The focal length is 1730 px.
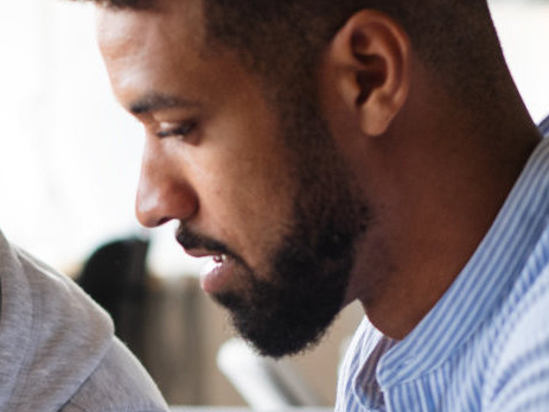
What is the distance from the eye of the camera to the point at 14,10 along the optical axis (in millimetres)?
3699

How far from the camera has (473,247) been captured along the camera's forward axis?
34.5 inches

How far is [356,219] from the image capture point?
853 millimetres

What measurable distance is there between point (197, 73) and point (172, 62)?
0.04 feet

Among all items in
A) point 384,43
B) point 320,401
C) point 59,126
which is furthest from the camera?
point 59,126

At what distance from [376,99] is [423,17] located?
0.05 metres

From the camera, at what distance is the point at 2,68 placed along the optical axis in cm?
375

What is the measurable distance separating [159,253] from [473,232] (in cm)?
294

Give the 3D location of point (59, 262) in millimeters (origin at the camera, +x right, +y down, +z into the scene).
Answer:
(-420, 111, 3359)

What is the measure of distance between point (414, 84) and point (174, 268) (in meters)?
2.88

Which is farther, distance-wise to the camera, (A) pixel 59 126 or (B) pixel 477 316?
(A) pixel 59 126

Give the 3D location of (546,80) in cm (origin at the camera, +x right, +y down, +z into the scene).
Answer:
(67, -31, 442)

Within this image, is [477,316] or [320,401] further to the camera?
[320,401]

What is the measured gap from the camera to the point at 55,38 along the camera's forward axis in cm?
362

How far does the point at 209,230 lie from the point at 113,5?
0.12 metres

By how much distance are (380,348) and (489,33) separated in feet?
0.71

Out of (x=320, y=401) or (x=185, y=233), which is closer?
(x=185, y=233)

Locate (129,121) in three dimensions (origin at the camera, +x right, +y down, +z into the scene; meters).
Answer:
(-0.30, -0.18, 3.58)

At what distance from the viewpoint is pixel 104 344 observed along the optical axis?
1.27 meters

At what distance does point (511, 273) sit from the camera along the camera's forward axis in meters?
0.84

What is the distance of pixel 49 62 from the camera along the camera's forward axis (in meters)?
3.62

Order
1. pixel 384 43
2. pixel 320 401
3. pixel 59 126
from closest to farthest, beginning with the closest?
pixel 384 43 → pixel 320 401 → pixel 59 126

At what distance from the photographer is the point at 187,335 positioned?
382cm
